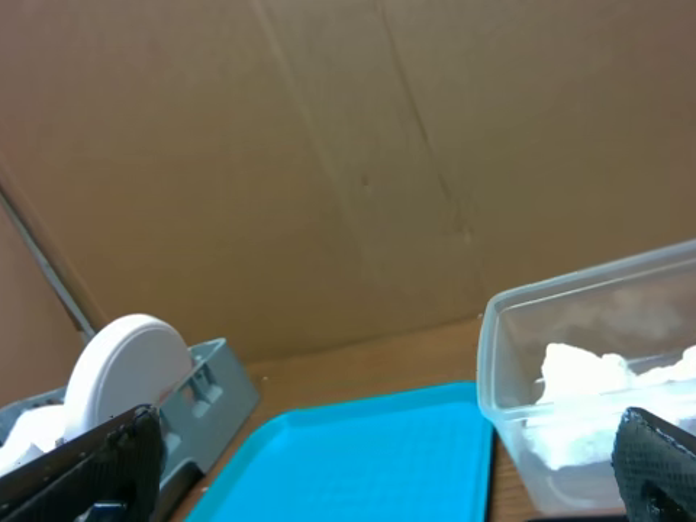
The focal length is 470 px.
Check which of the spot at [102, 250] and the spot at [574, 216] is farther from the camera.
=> The spot at [102, 250] is more distant.
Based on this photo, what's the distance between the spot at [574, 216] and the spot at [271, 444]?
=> That's roughly 45.5 cm.
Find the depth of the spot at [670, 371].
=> I'd estimate 35.5 cm.
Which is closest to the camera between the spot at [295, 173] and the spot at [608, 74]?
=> The spot at [608, 74] is nearer the lens.
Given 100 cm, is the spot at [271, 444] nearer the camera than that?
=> yes
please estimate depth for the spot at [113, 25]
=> Its depth is about 68.9 cm.
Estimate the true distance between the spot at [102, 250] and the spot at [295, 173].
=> Roughly 43.7 cm in a straight line.
